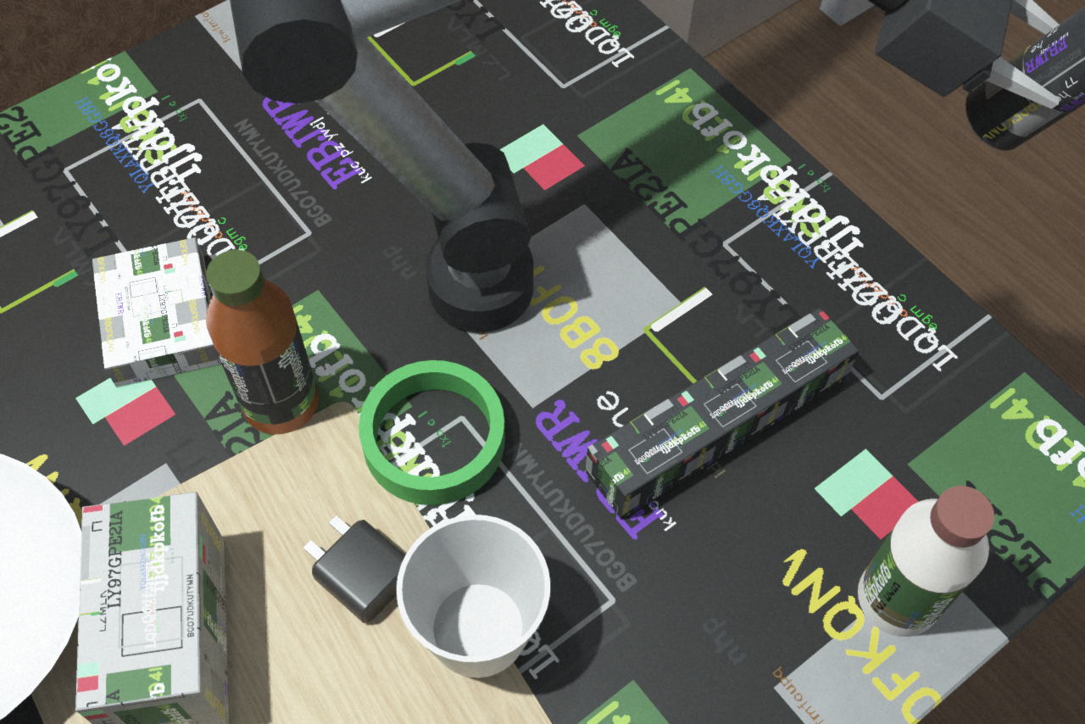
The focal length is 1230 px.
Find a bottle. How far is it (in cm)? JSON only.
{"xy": [926, 561], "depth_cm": 67.1}
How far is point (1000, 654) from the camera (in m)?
1.645
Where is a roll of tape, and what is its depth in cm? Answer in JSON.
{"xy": [418, 382], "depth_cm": 82.4}
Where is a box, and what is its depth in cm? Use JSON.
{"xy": [153, 312], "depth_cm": 83.2}
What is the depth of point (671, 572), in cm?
77.4
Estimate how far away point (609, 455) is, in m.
0.771
